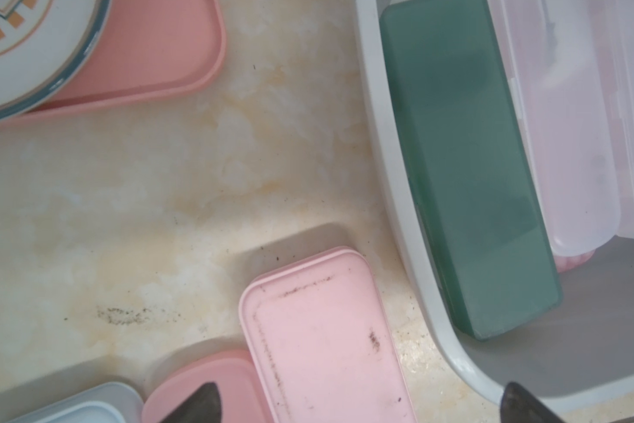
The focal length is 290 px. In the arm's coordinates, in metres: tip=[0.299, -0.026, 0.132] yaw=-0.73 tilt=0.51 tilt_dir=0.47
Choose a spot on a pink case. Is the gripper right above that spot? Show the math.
Pink case: pixel (312, 315)
Where the gripper would land: (322, 308)
Offset right in the picture ≈ -0.006 m
Offset up in the picture ≈ -0.004 m
Picture right, in the arm's axes = (cos(yaw), sin(yaw)) = (cos(-0.73), sin(-0.73)) = (0.745, -0.667)
Picture up, in the arm's axes = (-sin(yaw), cos(yaw)) = (0.667, 0.745)
Move = offset right × picture right + offset up × picture up = -0.006 × (0.745, -0.667) + (-0.004) × (0.667, 0.745) = (-0.007, 0.001) m
New position = tip + move = (0.299, -0.026) + (-0.007, 0.001) = (0.292, -0.025) m
Length of the move = √((-0.007)² + 0.001²) = 0.007 m
Lined up (within 0.02 m)? 0.007 < 0.02, so yes
